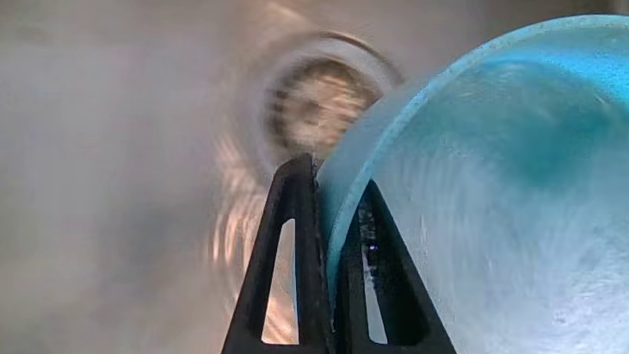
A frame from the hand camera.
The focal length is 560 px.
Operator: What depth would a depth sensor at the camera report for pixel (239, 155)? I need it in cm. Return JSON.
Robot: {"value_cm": 35.6}
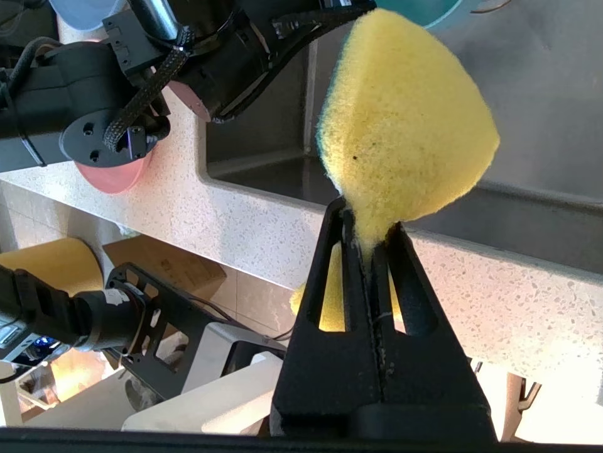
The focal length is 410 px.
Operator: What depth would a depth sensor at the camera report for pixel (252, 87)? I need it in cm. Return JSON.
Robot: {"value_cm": 29.7}
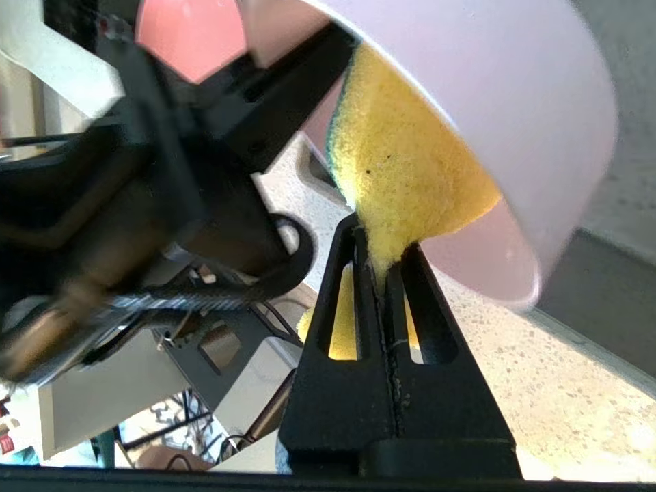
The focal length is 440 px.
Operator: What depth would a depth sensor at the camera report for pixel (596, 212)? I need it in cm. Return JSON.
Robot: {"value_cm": 44.8}
